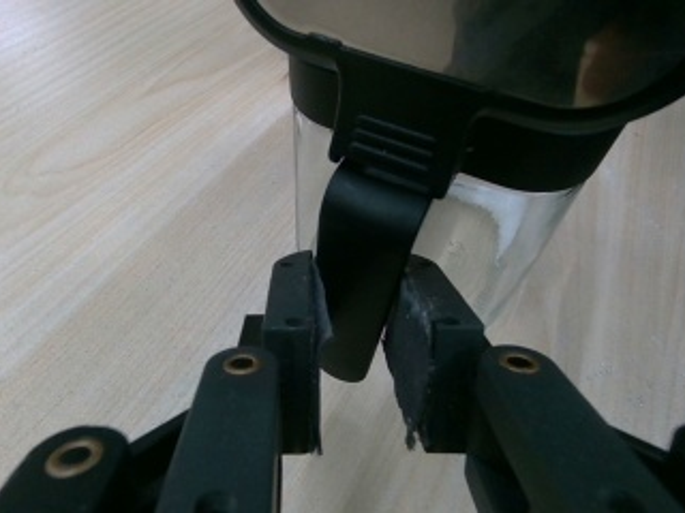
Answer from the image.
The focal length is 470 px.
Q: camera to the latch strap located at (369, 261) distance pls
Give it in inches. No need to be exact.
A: 3 inches
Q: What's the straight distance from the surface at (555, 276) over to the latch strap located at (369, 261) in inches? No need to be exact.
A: 5 inches
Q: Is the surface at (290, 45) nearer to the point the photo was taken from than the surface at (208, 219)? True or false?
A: true
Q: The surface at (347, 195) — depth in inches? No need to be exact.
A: 3 inches
